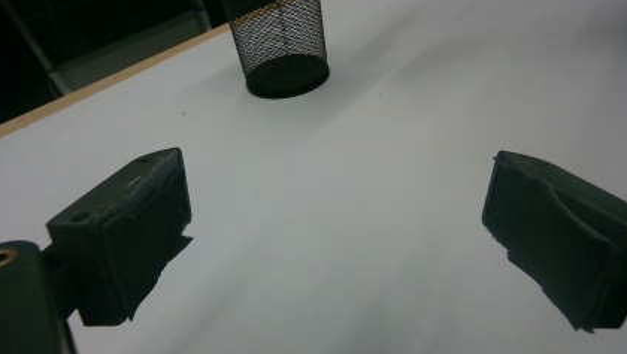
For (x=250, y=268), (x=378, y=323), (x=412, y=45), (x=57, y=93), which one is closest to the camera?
(x=378, y=323)

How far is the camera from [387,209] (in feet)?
0.602

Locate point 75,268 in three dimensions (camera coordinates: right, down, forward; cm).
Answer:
(-4.7, 1.8, 6.3)

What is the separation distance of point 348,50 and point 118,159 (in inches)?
9.88

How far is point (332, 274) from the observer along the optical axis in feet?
0.521

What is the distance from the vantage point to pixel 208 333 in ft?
0.476

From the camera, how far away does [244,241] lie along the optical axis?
0.595 feet

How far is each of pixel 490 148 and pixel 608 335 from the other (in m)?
0.116

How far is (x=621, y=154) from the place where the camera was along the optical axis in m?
0.190

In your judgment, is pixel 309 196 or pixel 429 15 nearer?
pixel 309 196

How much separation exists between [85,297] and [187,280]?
0.356 feet

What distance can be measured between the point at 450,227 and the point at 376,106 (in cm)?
12.8

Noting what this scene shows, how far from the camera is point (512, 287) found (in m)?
0.141

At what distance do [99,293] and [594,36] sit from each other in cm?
41.8

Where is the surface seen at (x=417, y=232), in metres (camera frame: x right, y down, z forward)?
(0.054, 0.029, 0.169)

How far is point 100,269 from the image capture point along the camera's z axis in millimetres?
62

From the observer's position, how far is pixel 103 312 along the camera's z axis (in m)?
0.065

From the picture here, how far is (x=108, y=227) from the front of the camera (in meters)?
0.062

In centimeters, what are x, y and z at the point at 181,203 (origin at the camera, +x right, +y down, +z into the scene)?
(-3.6, 0.7, 8.8)

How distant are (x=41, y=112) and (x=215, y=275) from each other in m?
0.382

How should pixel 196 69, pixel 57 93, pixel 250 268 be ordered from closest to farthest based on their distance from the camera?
1. pixel 250 268
2. pixel 196 69
3. pixel 57 93

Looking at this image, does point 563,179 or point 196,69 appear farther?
point 196,69

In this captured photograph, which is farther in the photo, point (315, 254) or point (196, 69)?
point (196, 69)
